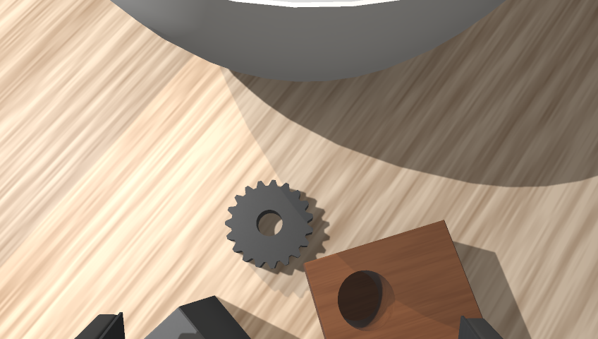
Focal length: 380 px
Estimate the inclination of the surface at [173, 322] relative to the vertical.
~90 deg
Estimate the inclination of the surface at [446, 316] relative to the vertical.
~90 deg
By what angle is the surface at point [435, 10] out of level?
~88 deg
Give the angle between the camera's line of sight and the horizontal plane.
~75 deg
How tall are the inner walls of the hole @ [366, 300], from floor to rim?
~33 mm
